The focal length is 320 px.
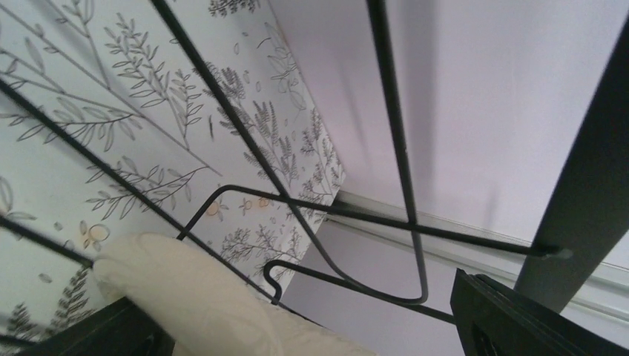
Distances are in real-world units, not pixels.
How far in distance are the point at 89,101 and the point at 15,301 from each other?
74 millimetres

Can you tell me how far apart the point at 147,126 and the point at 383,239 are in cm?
23.8

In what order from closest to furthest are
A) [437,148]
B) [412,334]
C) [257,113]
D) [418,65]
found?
1. [418,65]
2. [257,113]
3. [437,148]
4. [412,334]

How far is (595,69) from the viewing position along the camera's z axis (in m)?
0.124

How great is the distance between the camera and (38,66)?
3.96 inches

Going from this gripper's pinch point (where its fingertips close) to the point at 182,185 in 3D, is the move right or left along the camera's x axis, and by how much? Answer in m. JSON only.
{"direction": "left", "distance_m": 0.067}

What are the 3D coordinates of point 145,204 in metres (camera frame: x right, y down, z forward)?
(-0.075, 0.010, 0.140)

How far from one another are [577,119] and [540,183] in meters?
0.055

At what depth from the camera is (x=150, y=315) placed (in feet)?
0.264

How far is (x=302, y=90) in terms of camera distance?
0.217m

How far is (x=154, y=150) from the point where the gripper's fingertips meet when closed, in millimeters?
97

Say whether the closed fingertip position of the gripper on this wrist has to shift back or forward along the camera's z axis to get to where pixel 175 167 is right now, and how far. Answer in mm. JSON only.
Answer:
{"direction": "forward", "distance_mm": 54}

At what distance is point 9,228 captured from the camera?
0.340ft

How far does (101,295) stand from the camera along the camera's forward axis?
0.133m

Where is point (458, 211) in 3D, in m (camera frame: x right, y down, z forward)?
(0.116, 0.025, 0.257)

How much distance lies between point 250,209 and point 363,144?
0.336 ft

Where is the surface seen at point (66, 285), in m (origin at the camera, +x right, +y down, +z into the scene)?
(-0.096, 0.040, 0.121)

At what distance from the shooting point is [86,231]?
0.123 metres

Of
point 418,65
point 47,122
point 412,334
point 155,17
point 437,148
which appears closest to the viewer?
point 47,122

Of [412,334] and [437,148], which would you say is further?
[412,334]

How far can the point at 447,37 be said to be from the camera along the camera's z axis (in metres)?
0.142

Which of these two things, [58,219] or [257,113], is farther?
[257,113]

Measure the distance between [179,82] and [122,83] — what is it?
0.025 metres

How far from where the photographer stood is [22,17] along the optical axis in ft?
0.313

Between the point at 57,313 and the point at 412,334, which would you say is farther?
the point at 412,334

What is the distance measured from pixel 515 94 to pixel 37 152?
0.195 meters

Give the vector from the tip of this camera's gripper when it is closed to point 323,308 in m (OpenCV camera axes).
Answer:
(0.004, 0.076, 0.179)
